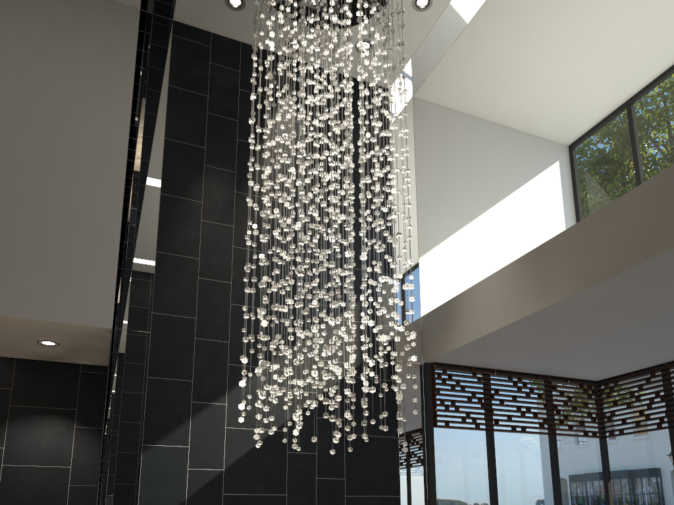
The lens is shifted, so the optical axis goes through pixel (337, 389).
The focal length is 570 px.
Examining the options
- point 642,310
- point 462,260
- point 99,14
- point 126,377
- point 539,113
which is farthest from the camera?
point 539,113

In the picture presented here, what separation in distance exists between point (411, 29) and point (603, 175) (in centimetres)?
291

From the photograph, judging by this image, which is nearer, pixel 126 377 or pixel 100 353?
pixel 126 377

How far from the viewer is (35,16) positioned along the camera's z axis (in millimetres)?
4904

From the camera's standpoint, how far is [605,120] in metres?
6.77

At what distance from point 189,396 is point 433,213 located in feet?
11.0

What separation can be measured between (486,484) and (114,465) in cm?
352

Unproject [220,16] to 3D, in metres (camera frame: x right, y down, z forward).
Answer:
(-1.10, -3.54, 5.39)

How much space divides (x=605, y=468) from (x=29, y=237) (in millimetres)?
6131

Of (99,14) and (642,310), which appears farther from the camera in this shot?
(99,14)

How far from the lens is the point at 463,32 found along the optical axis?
5577 mm

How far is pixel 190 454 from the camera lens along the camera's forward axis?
15.3 feet

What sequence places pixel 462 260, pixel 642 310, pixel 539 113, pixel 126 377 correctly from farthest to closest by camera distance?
pixel 539 113
pixel 462 260
pixel 126 377
pixel 642 310

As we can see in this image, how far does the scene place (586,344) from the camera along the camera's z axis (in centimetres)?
511

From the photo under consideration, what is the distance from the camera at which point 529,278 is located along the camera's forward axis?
4376 millimetres

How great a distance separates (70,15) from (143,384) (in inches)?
134

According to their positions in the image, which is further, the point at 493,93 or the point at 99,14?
the point at 493,93

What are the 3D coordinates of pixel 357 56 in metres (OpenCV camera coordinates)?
(0.21, -3.44, 5.86)

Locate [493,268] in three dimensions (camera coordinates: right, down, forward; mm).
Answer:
(1755, -1350, 6372)

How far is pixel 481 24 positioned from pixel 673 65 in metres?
2.21

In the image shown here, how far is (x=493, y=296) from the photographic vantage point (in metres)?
4.77

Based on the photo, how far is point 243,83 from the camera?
220 inches

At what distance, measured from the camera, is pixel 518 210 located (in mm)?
6714
